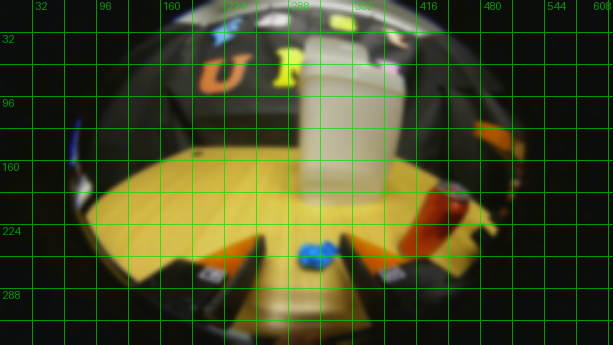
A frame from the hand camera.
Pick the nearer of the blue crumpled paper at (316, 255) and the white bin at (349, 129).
the blue crumpled paper
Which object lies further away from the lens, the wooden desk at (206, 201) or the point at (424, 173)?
the point at (424, 173)
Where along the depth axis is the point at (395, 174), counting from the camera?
approximately 429 millimeters
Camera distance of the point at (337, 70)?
approximately 157 millimeters
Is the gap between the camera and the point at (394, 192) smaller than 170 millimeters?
no
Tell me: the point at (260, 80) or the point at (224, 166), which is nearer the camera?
the point at (224, 166)
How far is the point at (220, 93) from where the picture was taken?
approximately 560 millimeters
